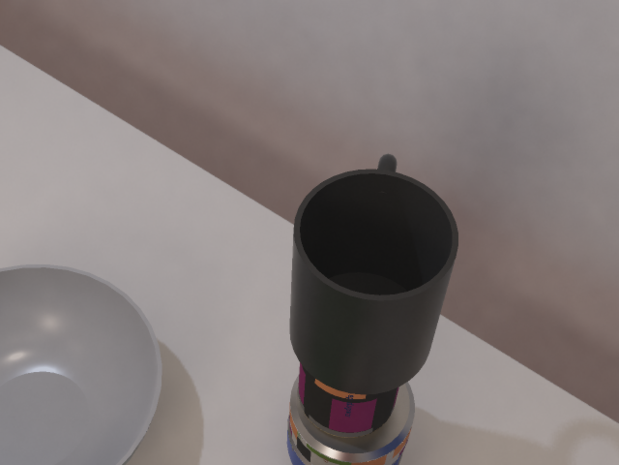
Question: Straight-line distance, the mug seen at column 369, row 255 to pixel column 323, row 413?
Answer: 12.3 cm

Question: What's the z-distance of the mug seen at column 369, row 255 from the camera?
Answer: 52.9 cm

Question: how far pixel column 44, row 453 from pixel column 242, row 109
Answer: 40.5 cm

Question: whether pixel column 323, row 413 is farther from the viewer than pixel column 540, row 332
Yes or no?
Answer: no

Question: How far off is pixel column 360, row 448 from whoever took this picture?
Answer: 61.2 cm

Question: what depth is pixel column 284, row 270 at
Answer: 78.1 cm

